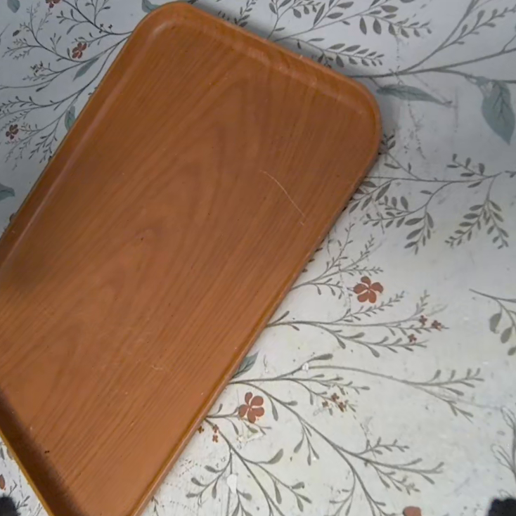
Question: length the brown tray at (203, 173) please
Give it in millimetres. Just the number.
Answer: 308

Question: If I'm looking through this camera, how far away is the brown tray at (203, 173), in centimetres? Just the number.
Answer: 31.5

